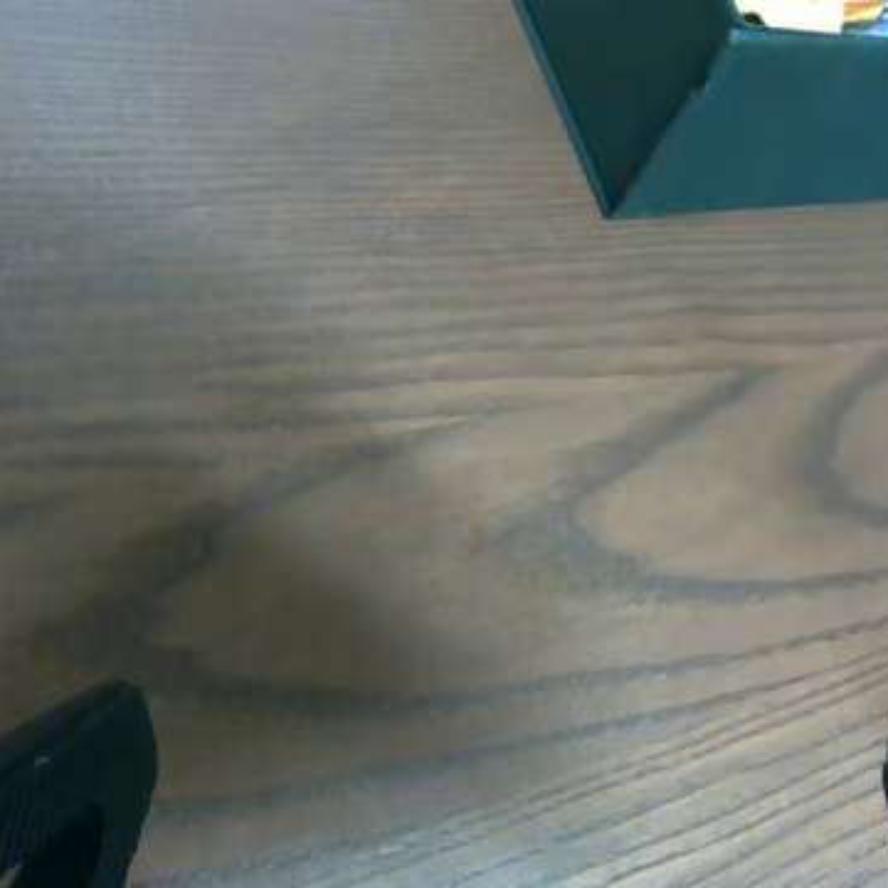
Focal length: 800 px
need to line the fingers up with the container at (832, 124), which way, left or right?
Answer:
right
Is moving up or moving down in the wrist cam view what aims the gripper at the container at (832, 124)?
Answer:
up
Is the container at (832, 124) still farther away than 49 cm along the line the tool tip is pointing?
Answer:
no
